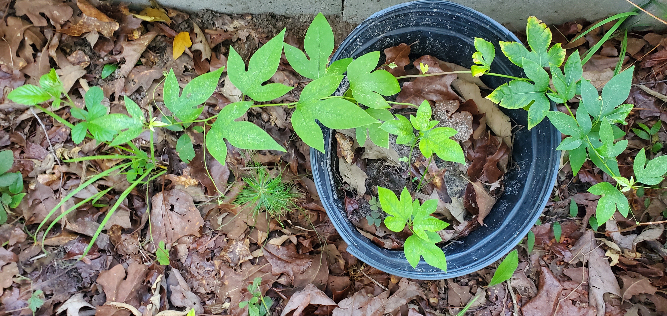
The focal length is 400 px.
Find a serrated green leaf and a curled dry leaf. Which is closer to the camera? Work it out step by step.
Serrated green leaf: pixel (325, 111), depth ≈ 40.2 cm
Curled dry leaf: pixel (486, 109), depth ≈ 57.6 cm
Depths: 40.2 < 57.6
Answer: serrated green leaf
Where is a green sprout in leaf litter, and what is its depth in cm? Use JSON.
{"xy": [415, 226], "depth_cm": 46.5}
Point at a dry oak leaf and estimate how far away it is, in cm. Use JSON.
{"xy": [428, 85], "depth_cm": 57.0}
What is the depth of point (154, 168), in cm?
59.1
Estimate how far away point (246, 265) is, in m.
0.593
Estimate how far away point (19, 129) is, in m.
0.584
